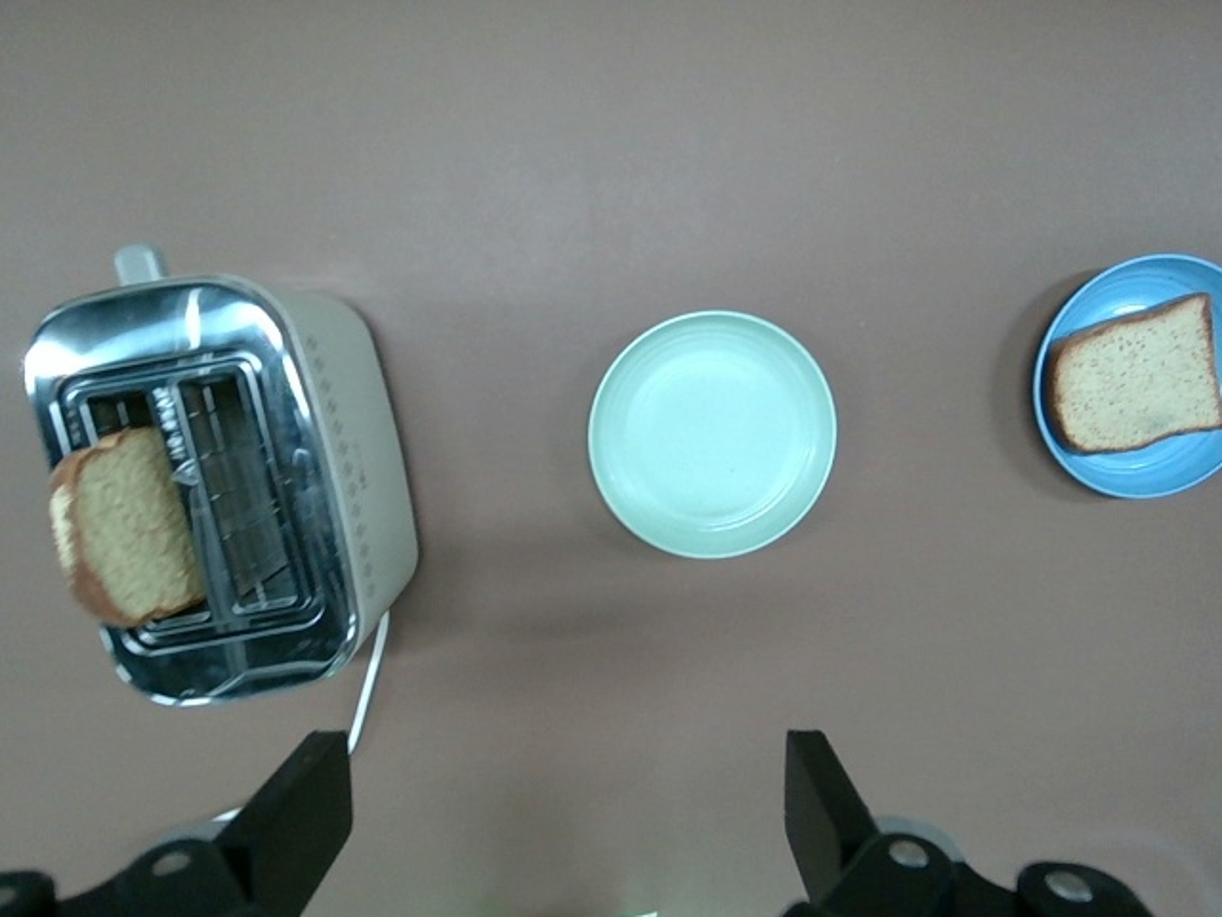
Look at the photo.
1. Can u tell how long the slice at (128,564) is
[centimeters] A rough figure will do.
10 cm
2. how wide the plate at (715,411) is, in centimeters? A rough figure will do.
20 cm
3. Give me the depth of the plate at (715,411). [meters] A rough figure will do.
0.60 m
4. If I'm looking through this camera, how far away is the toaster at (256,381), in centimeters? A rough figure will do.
41 cm
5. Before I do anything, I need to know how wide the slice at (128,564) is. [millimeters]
70 mm
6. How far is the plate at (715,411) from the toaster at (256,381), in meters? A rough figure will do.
0.34 m
